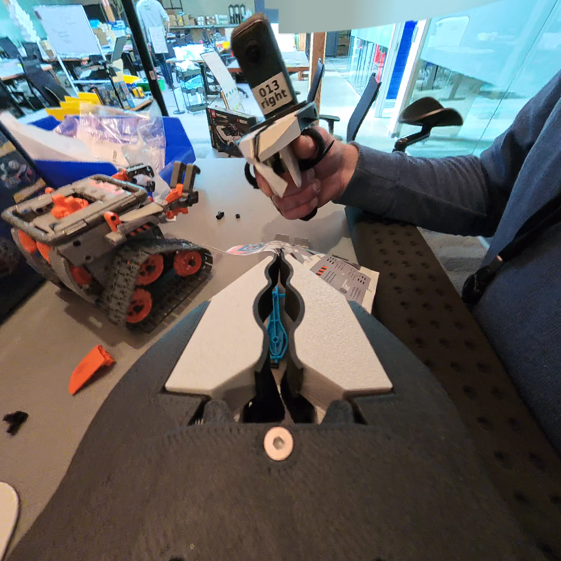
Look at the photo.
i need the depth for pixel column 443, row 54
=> Roughly 265.0 cm.
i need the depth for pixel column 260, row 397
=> Roughly 20.6 cm.
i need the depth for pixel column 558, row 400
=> Roughly 16.2 cm.
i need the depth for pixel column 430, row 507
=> Roughly 4.1 cm.
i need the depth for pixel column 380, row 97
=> Roughly 424.7 cm.
